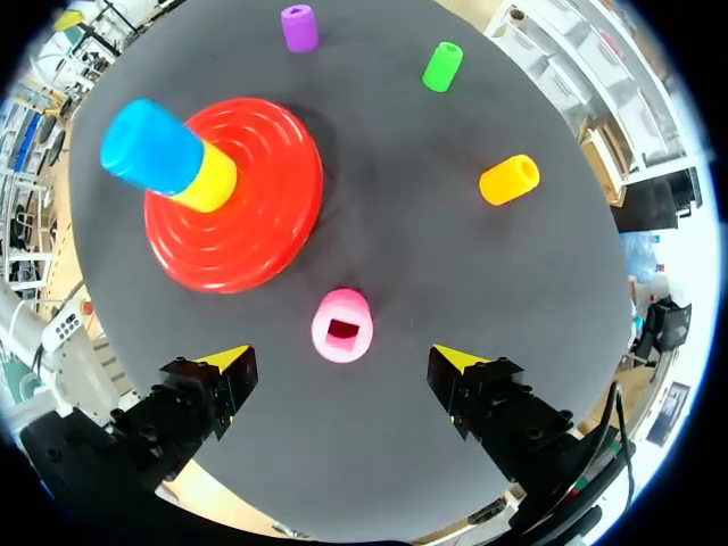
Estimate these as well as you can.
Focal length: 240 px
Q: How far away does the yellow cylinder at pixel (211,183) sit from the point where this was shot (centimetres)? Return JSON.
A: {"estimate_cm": 13.4}
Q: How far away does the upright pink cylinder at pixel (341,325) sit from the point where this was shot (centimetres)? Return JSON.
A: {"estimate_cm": 13.3}
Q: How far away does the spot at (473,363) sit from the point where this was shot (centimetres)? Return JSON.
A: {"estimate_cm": 8.3}
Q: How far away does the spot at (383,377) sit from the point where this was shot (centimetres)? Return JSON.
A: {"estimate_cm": 18.7}
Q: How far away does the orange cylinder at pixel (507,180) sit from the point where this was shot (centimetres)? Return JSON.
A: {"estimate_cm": 14.7}
